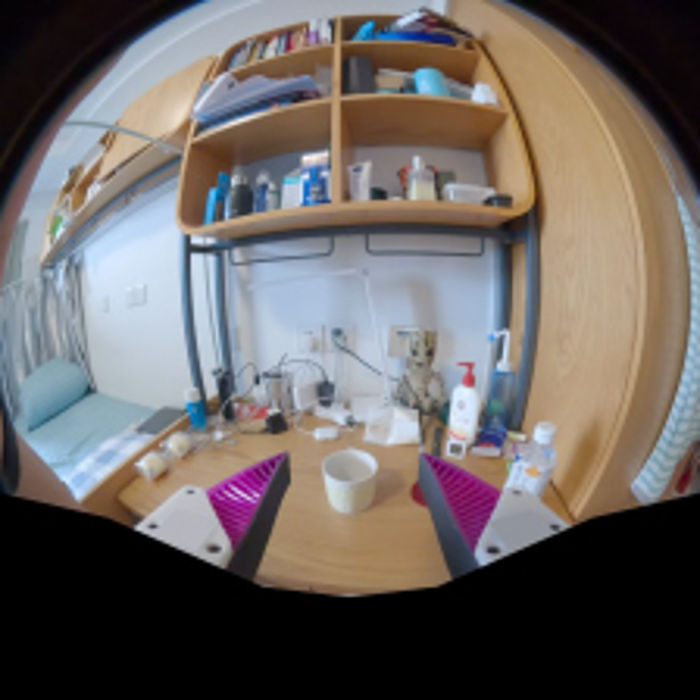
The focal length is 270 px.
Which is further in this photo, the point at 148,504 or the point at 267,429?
the point at 267,429

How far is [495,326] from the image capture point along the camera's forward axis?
71.6cm

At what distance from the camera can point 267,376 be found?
713 millimetres

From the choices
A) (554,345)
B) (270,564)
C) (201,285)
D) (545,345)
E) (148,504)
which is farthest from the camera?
(201,285)

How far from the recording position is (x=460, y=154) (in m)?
0.613

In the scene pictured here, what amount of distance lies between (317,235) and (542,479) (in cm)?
65.6

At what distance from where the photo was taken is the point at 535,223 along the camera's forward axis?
0.452m

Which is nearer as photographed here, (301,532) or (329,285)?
(301,532)

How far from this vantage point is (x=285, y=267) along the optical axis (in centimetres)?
77.3

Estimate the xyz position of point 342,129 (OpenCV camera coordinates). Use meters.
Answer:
(-0.021, -0.479, 0.452)

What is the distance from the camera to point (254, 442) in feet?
2.008

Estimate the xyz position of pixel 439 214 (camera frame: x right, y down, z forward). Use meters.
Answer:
(0.177, -0.273, 0.486)

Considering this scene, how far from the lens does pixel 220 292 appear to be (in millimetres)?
783

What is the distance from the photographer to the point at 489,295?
0.714 meters

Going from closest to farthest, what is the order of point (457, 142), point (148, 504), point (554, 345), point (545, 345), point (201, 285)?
point (148, 504) → point (554, 345) → point (545, 345) → point (457, 142) → point (201, 285)

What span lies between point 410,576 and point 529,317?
0.555 meters

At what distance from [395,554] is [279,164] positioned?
3.239 feet

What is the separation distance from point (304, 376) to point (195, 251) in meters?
0.497

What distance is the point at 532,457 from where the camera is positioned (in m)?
0.250

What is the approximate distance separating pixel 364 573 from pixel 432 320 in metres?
0.653

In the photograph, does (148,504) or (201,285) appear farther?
(201,285)

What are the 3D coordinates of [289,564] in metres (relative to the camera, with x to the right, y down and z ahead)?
(-0.090, 0.309, 0.290)

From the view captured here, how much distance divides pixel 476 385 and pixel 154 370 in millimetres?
1251
